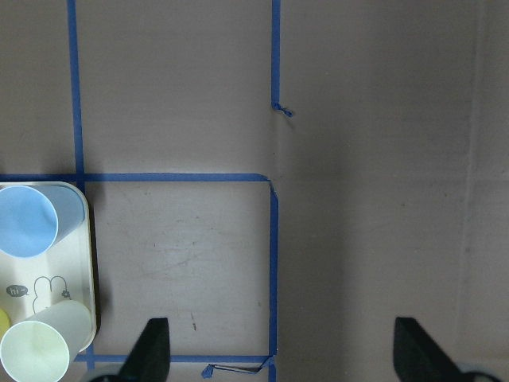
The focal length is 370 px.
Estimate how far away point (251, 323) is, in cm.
48.0
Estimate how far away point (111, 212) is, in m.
0.46
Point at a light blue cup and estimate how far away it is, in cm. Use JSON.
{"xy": [40, 215], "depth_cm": 45.5}
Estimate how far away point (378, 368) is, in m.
0.49
